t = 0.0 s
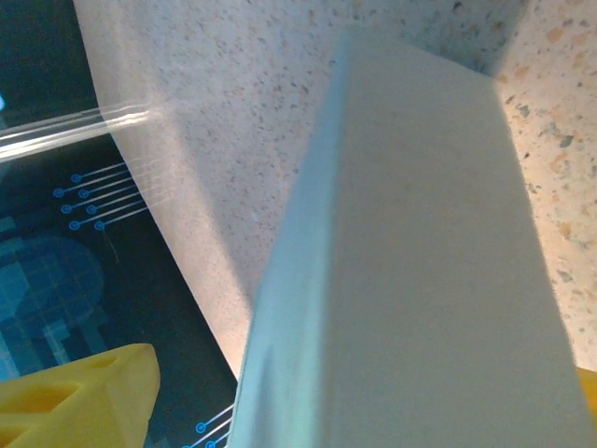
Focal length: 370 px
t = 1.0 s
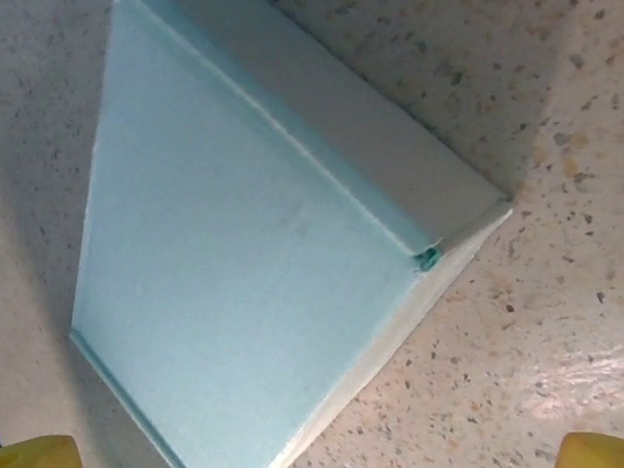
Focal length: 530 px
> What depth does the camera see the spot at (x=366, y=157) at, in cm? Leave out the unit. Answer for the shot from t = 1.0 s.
11.0
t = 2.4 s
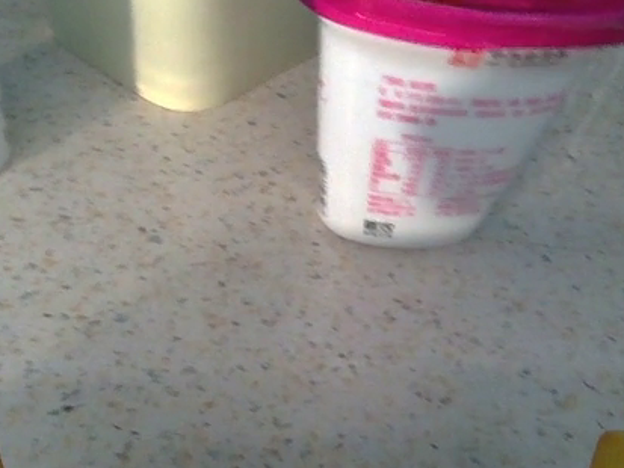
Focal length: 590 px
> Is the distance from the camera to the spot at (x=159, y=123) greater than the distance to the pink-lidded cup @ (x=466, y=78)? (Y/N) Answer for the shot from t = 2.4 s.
Y
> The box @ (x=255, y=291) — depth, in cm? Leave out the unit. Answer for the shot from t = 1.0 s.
13.2
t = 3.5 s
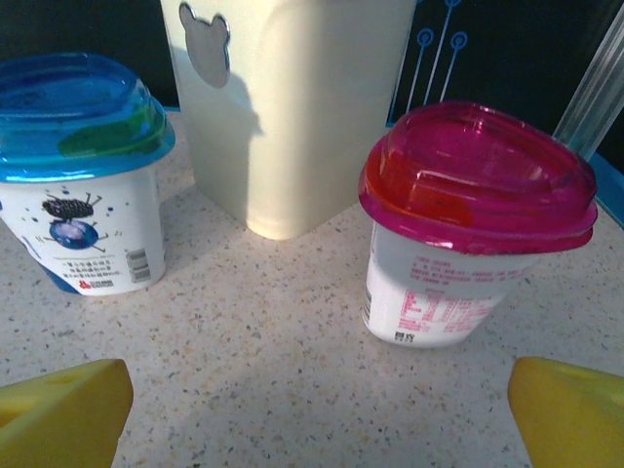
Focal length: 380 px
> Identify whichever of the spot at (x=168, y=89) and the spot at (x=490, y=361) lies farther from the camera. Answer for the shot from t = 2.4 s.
spot at (x=168, y=89)
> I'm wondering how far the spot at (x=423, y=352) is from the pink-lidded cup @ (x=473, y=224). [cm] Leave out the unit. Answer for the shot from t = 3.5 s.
10.1
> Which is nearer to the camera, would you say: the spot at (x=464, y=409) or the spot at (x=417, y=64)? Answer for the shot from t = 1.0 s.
spot at (x=417, y=64)
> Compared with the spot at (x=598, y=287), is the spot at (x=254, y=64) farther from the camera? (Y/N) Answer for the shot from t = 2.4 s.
Y
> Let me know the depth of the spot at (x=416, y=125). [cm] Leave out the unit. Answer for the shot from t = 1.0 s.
13.5
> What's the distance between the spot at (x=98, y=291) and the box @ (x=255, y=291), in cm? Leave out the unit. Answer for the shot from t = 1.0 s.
8.4
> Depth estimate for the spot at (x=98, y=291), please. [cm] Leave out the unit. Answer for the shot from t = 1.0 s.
18.8
